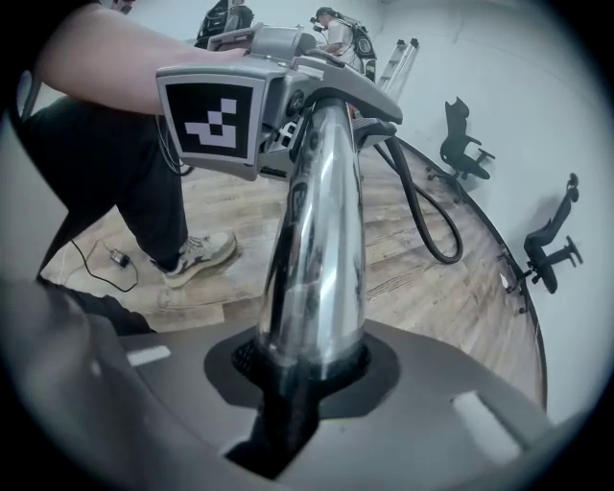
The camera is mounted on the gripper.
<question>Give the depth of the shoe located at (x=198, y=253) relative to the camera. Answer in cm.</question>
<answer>I'd estimate 37.0 centimeters.</answer>
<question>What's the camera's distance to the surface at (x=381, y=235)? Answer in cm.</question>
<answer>About 62.7 centimeters.</answer>
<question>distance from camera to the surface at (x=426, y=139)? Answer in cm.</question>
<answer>It's 154.4 centimeters away.</answer>
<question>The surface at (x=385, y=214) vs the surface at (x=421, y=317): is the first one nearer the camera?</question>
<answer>Nope</answer>
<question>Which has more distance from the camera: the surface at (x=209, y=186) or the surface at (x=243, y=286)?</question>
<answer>I think the surface at (x=209, y=186).</answer>
